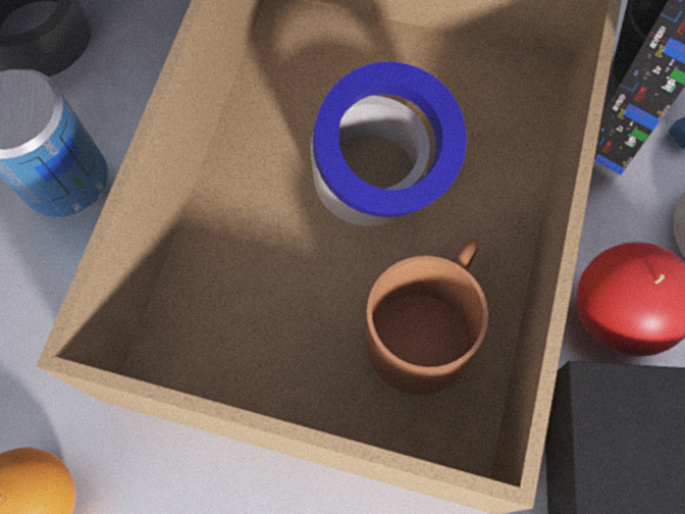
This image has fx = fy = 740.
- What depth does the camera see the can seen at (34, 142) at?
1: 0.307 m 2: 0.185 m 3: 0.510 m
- 3: 0.510 m
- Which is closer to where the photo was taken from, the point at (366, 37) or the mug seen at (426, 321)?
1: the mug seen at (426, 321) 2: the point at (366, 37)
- 1: the mug seen at (426, 321)
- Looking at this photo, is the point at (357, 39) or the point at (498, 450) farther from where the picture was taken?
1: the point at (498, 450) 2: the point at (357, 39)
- 2: the point at (357, 39)
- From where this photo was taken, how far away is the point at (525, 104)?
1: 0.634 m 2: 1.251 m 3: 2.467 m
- 1: 0.634 m
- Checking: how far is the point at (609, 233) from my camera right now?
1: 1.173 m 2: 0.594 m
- 2: 0.594 m
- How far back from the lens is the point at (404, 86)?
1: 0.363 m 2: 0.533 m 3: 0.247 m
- 2: 0.533 m
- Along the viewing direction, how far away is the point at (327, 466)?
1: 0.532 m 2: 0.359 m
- 1: 0.532 m
